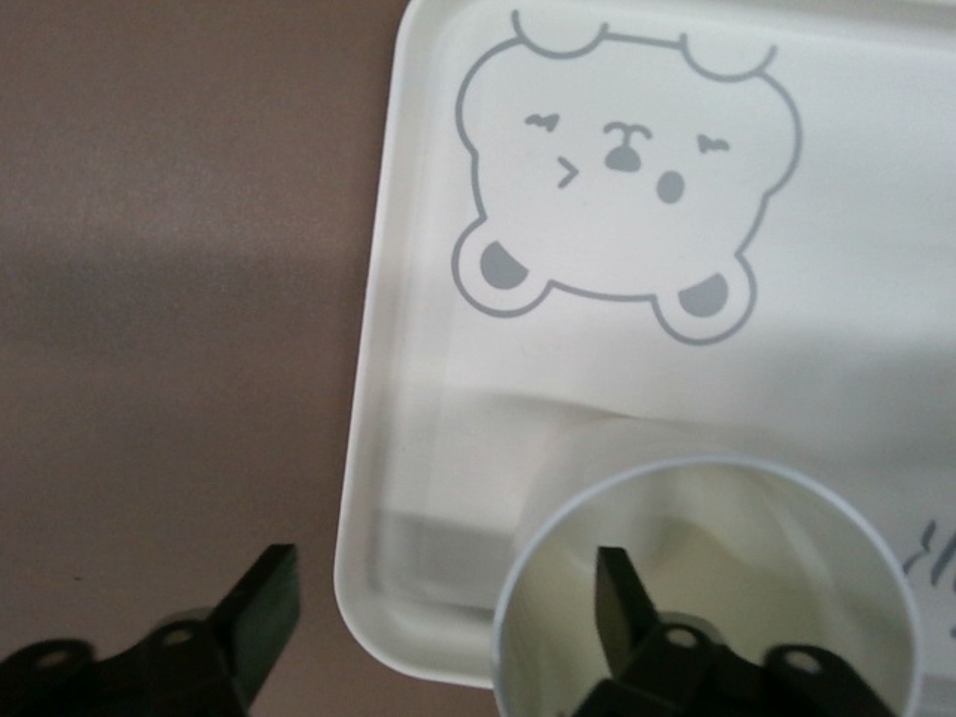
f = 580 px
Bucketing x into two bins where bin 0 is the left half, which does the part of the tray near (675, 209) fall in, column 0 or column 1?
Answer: Column 1.
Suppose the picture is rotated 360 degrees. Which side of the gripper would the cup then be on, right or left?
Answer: Right.
